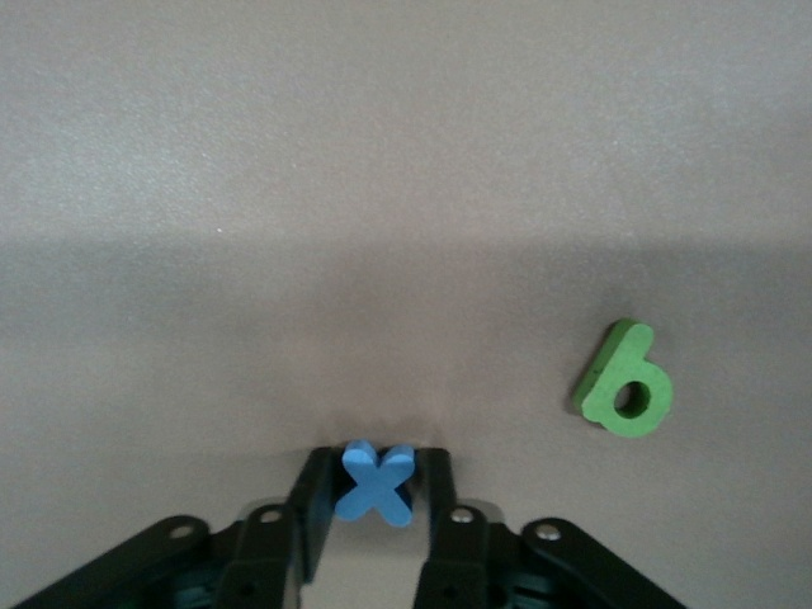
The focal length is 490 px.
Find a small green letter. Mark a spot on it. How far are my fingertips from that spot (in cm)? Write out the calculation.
Where the fingertips would meet: pixel (379, 495), depth ≈ 16.4 cm
Small green letter: pixel (618, 368), depth ≈ 14.1 cm
Ahead = object depth - fingertip depth = 14.1 - 16.4 = -2.3 cm
Right of the fingertips ≈ 7.0 cm
Down from the fingertips ≈ -4.5 cm
Distance = sqrt(ahead^2 + right^2 + down^2) = sqrt((-2.3)^2 + 7.0^2 + (-4.5)^2) = 8.6 cm
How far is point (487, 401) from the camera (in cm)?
15.2
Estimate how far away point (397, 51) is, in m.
0.14
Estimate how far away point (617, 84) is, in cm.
13.6
